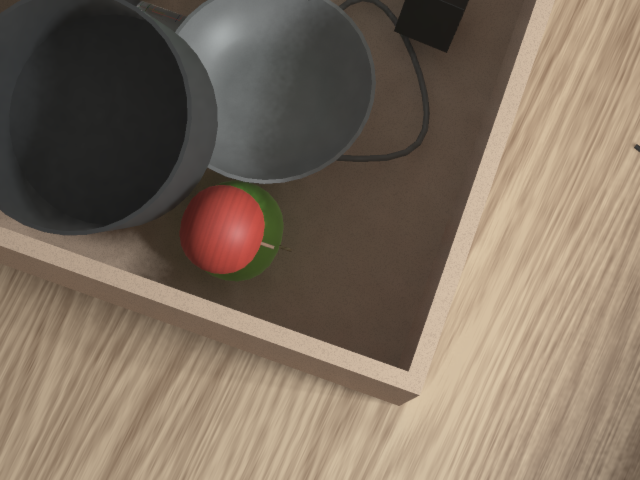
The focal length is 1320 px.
line length the surface at x=519, y=125 to the bowl located at x=282, y=84: 0.205 m.
depth reading for the bowl located at x=282, y=84: 1.052 m.
the surface at x=364, y=221 camera range: 1.089 m.
the surface at x=607, y=135 z distance from camera: 1.104 m.
Distance (the surface at x=131, y=251, the surface at x=607, y=135): 0.406 m.
the surface at x=131, y=251 distance from viewpoint: 1.085 m.
